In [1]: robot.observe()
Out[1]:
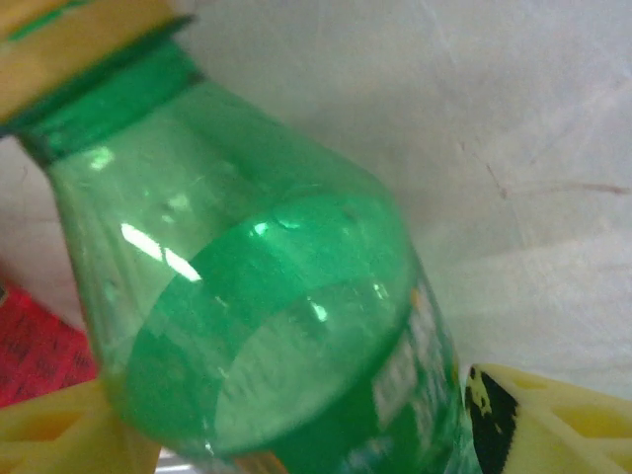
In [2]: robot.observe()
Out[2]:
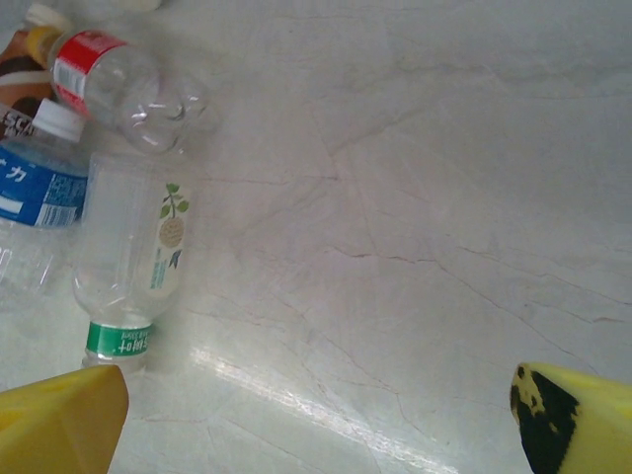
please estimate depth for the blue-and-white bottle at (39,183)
About 27.2 cm
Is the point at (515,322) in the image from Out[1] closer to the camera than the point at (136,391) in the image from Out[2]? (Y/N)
Y
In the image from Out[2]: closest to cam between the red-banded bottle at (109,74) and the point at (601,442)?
The point at (601,442)
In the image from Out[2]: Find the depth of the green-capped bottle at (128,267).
About 24.4 cm
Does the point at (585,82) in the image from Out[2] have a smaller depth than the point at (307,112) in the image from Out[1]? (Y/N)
N
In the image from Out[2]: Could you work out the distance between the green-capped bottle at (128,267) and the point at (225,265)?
About 6.5 cm
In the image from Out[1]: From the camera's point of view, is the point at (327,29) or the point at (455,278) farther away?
The point at (455,278)
